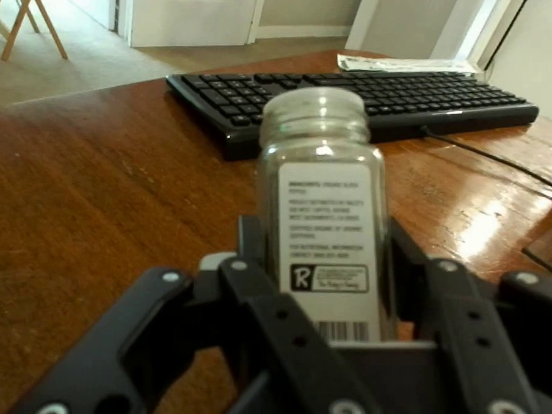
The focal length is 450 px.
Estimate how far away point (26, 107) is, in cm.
35.5
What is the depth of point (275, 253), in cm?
14.4
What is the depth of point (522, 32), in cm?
274.6
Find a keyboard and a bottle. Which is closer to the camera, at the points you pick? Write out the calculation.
Keyboard: at (444, 101), depth ≈ 50.9 cm
Bottle: at (322, 187), depth ≈ 14.9 cm
Comparison: 14.9 < 50.9
Closer: bottle
